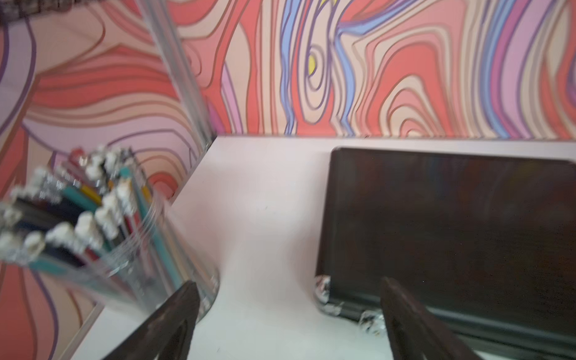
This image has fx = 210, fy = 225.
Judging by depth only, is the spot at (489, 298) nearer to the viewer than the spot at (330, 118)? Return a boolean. true
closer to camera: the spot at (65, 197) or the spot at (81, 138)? the spot at (65, 197)
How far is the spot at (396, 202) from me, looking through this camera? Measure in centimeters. 24.5 cm
